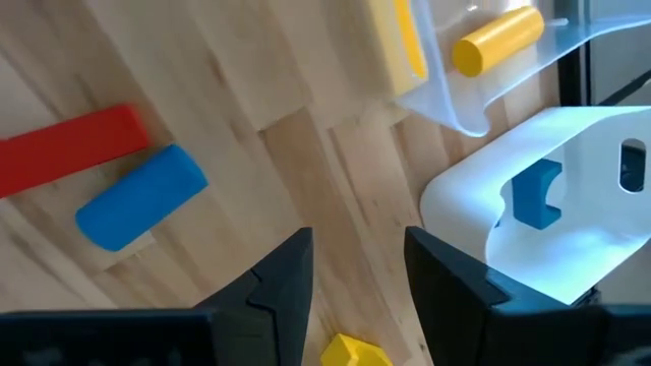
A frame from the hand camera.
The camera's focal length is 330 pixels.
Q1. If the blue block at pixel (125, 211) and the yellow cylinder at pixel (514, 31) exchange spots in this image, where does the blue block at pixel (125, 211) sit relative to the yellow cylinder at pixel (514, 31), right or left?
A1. Right

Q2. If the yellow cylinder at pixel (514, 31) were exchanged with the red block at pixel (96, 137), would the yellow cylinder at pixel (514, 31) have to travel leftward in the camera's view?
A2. Yes

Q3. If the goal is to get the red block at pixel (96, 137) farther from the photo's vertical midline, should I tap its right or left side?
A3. Right

